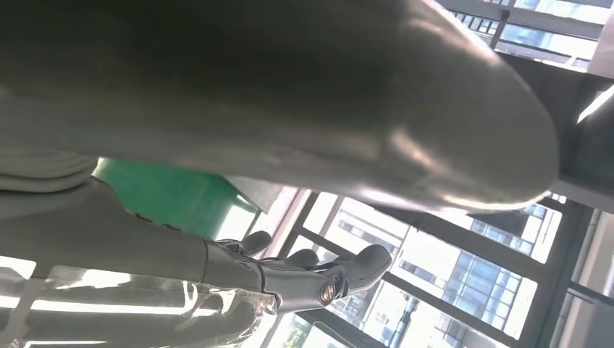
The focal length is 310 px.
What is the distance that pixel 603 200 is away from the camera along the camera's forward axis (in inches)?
12.42

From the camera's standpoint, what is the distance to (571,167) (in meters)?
0.320

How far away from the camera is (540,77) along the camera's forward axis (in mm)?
350

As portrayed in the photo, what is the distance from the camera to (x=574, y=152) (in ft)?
1.058

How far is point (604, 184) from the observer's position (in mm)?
310

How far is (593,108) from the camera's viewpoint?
1.078ft

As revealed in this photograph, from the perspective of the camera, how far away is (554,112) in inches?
13.25
